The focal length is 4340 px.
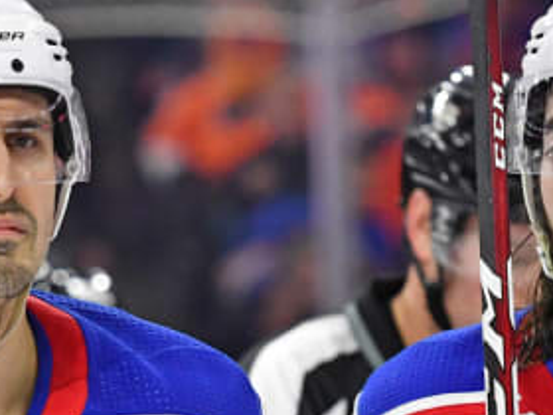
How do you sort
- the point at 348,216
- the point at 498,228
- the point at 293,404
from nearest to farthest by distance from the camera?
the point at 498,228 → the point at 293,404 → the point at 348,216

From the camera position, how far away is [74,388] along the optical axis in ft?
17.5

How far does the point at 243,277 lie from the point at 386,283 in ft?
13.9

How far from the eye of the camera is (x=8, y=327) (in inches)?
207

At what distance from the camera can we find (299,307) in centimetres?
1168

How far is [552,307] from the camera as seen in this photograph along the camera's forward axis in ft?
17.8

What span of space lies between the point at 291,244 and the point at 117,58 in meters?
0.86

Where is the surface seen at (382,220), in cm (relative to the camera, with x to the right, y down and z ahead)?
(28, 3, 1161)

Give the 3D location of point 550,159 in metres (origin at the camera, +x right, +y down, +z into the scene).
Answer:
(0.33, -0.06, 5.25)

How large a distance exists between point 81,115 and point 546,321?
2.09ft

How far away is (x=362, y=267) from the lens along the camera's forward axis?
11565 mm

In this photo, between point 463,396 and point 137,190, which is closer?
point 463,396

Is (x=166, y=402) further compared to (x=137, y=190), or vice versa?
(x=137, y=190)

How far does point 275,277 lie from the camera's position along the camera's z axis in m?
11.7

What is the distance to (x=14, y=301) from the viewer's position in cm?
526

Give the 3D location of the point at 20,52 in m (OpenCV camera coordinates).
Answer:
(-0.30, -0.18, 5.17)

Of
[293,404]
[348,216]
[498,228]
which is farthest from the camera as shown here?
[348,216]

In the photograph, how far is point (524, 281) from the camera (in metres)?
5.68

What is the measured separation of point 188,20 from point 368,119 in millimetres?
806

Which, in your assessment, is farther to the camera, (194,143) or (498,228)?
(194,143)

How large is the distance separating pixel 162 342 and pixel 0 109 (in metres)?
0.54

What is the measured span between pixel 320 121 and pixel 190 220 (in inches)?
18.2

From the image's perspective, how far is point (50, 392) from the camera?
531cm
